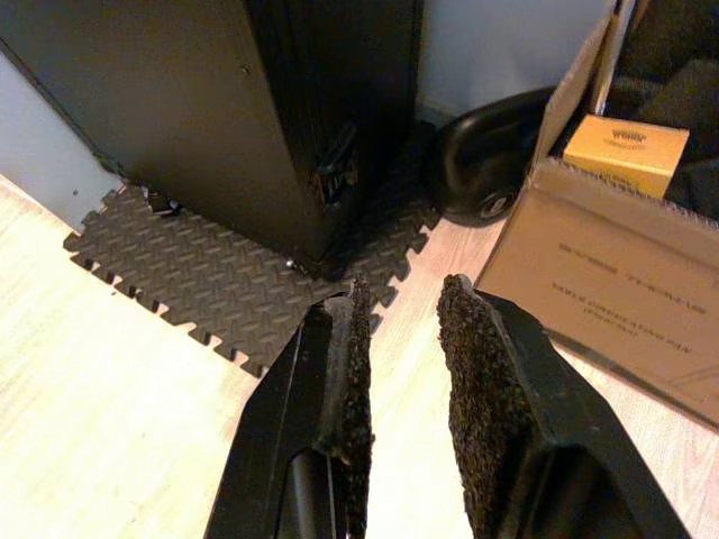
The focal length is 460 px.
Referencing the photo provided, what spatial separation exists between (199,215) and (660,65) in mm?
696

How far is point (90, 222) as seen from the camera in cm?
82.1

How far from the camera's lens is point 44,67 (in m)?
0.577

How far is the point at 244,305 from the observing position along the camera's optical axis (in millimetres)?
728

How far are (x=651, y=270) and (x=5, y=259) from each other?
40.00 inches

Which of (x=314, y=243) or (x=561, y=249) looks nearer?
(x=561, y=249)

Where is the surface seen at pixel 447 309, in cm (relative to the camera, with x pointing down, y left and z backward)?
(1.1, -2.0, -10.3)

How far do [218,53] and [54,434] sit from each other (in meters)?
0.642

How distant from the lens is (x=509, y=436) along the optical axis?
66mm

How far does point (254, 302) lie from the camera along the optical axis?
72.8 cm

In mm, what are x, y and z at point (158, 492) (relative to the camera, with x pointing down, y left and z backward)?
(327, 287, -639)

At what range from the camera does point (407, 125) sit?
2.634 ft

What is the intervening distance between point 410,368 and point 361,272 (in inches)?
6.76

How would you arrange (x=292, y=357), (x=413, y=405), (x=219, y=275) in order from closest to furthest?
1. (x=292, y=357)
2. (x=413, y=405)
3. (x=219, y=275)

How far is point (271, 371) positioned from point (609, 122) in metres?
0.489

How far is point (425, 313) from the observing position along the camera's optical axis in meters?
0.722

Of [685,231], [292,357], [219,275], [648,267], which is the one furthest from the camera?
[219,275]

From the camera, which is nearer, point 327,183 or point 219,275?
point 327,183

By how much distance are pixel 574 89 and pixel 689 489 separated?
1.757ft

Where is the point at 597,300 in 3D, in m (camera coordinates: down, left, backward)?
(0.043, -0.273, -0.519)

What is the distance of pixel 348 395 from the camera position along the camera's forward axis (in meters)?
0.070

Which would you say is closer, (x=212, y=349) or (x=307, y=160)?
(x=307, y=160)

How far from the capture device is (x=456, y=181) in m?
0.692
